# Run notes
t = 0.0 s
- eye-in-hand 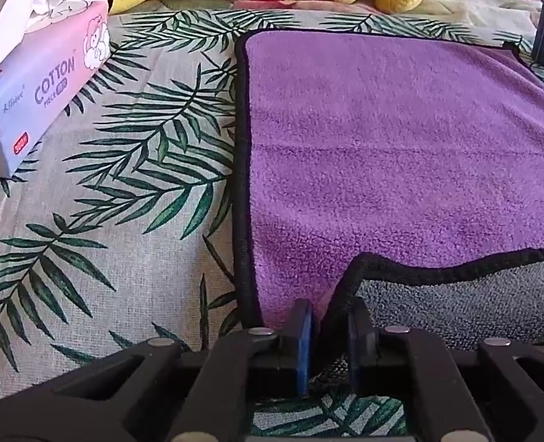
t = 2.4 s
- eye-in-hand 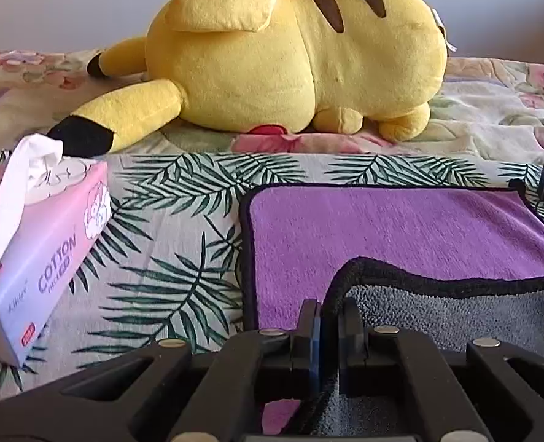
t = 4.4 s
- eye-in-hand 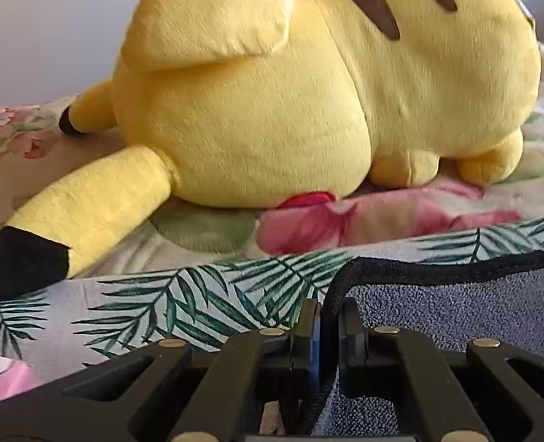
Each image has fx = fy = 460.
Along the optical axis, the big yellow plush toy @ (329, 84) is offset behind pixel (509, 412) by 26.3 cm.
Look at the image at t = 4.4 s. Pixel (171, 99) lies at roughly 31.1 cm from the camera.
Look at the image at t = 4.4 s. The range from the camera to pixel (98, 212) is 29.3 cm.
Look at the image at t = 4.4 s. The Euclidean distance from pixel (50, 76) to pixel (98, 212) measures 126.8 cm.
